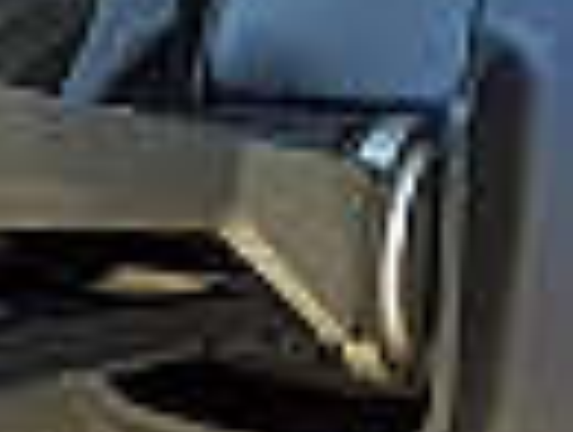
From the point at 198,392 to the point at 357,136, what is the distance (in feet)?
0.632

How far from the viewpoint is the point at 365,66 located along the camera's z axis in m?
0.464

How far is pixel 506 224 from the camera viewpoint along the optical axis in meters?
0.385

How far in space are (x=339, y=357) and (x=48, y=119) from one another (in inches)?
7.61

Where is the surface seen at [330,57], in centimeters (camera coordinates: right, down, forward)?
(2.6, -9.6, 48.1)

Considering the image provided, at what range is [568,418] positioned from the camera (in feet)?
1.232

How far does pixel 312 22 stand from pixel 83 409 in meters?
0.275

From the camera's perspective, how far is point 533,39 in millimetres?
392

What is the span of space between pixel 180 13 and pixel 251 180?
27.4 centimetres

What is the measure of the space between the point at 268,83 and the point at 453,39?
0.423ft

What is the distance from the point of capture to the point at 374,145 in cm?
36.5

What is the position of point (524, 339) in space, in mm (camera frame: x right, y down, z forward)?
(117, 62, 385)

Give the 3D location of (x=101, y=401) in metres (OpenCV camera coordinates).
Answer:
(-0.106, 0.108, 0.516)

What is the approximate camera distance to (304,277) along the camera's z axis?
0.314 meters

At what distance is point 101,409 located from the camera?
52.1 centimetres

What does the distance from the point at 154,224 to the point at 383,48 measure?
0.795 ft

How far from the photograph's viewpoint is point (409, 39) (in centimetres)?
44.7

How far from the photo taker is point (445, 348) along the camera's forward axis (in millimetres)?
376
